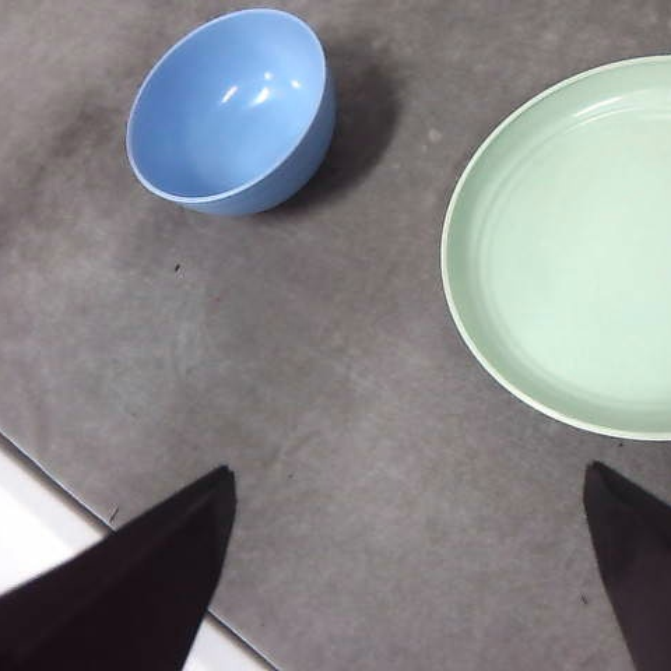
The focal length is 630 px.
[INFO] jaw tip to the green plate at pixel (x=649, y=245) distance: 24.3 centimetres
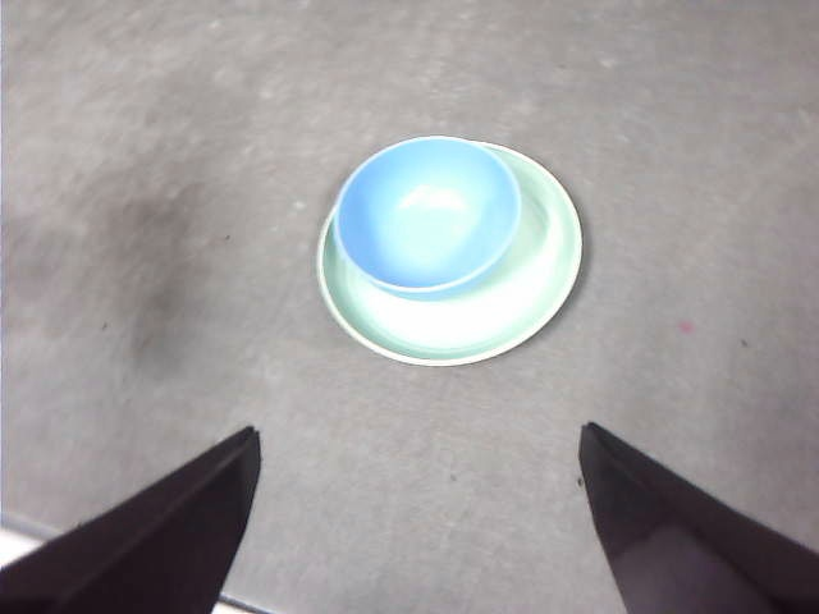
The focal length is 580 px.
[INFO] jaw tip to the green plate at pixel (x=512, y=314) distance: 31.0 centimetres
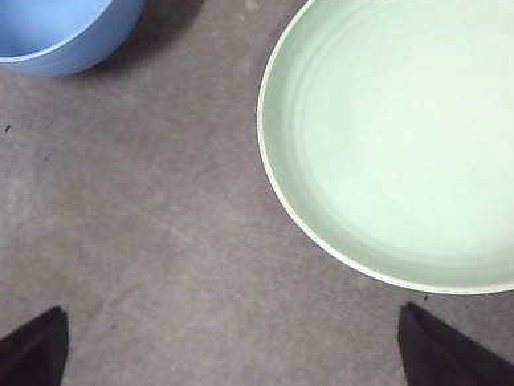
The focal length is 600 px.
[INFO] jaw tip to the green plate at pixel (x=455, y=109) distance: 24.3 centimetres
